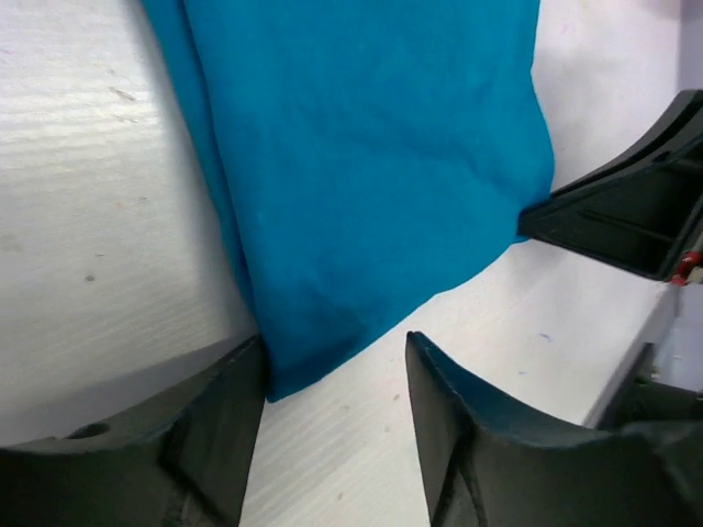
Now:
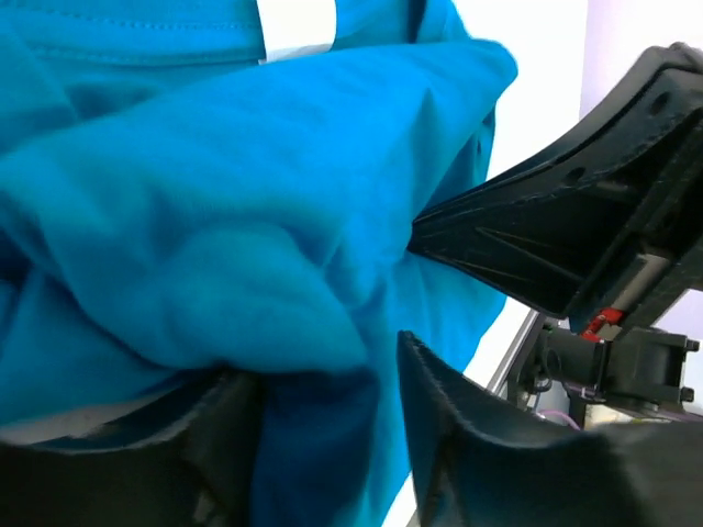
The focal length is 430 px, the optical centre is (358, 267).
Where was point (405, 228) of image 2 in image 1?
moved
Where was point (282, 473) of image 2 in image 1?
moved
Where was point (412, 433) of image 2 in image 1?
on the gripper
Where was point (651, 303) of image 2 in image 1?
moved
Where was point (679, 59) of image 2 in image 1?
out of view
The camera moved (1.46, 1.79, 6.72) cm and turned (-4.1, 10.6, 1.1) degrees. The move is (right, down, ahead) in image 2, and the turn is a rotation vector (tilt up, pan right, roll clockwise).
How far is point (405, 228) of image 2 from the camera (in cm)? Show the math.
Same point in image 1: it moved, so can't triangulate
Depth: about 18.3 cm
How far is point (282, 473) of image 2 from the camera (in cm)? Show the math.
Same point in image 1: it moved, so can't triangulate
Depth: about 12.0 cm
